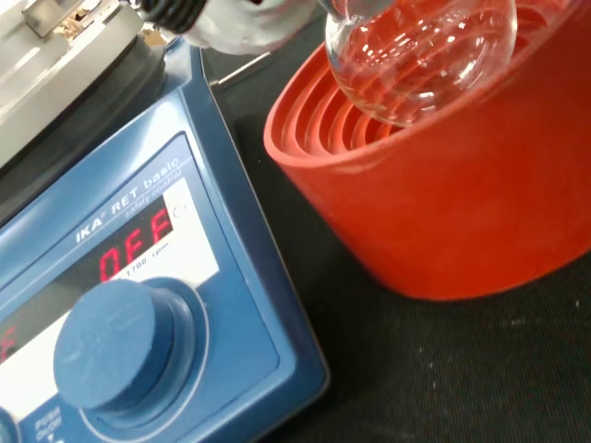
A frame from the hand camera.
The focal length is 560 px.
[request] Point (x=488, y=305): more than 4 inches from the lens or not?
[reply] Yes
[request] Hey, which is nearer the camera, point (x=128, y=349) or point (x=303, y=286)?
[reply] Point (x=128, y=349)
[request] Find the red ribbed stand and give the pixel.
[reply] (x=461, y=185)
